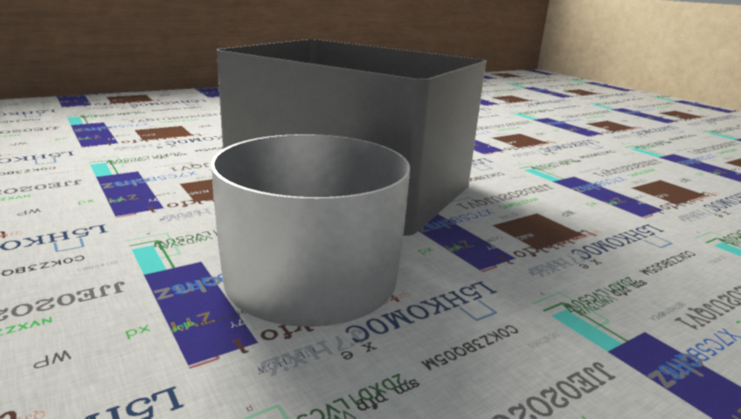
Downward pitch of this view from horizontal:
24°
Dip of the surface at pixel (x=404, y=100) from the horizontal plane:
90°
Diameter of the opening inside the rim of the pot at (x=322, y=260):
139 millimeters
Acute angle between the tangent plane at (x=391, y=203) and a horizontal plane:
90°
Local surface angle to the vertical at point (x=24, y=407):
90°
